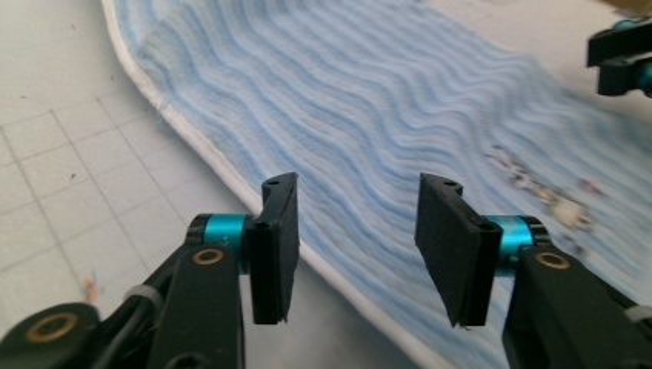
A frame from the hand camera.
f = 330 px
[request] How far away from the viewer does point <206, 196> sit? A rough figure will do.
[reply] 14 cm
[request] Say how far point <492, 123> is from point <46, 45>. A rough figure will do.
[reply] 27 cm
[request] Roughly how far is point <162, 305> from point <609, 105> in the actual scene? A rough figure will do.
[reply] 34 cm
[request] I'm trying to figure out if point <162, 305> or point <612, 125> is closer to the camera. Which?
[reply] point <162, 305>
[request] How far away from the viewer does point <492, 123> sit? A rough figure will do.
[reply] 22 cm
[request] depth from camera for point <46, 45>
A rough figure will do.
[reply] 18 cm
[request] What depth would a depth sensor at the camera report for point <439, 48>? A rough figure will do.
[reply] 27 cm
[request] distance camera point <609, 105>
A rough figure will do.
[reply] 26 cm
